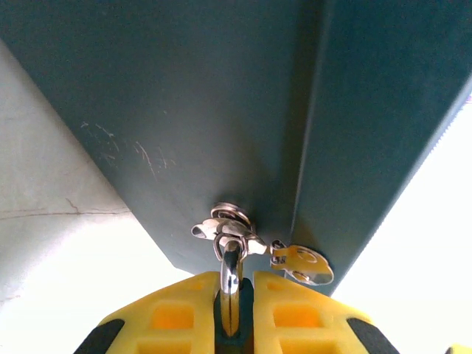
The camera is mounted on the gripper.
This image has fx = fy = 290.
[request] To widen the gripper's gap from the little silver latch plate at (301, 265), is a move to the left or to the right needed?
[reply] Left
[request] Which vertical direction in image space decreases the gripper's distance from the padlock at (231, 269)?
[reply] Up
